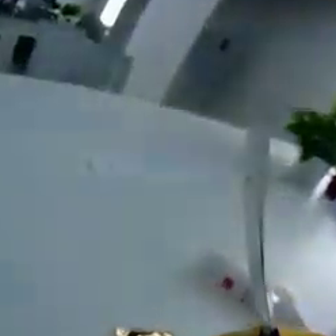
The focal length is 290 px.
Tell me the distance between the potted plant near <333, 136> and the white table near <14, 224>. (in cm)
Around 104.7 centimeters, point to point.
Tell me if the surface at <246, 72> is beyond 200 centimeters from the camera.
yes
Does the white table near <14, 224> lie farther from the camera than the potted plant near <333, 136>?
no
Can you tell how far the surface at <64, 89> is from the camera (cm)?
About 89.0 centimeters from the camera.
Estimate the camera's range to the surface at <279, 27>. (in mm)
2659 millimeters or so.
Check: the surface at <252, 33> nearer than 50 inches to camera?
no
